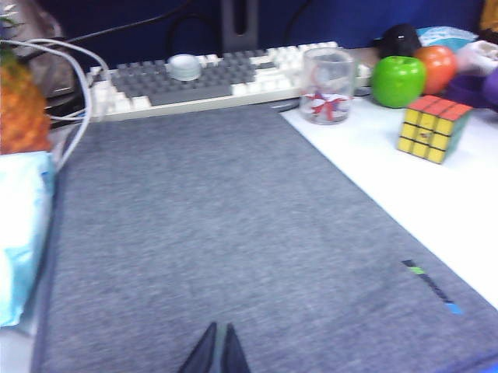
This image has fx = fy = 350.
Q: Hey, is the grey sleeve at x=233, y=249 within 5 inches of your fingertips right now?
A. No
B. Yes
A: A.
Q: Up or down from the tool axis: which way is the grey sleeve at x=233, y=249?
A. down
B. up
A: A.
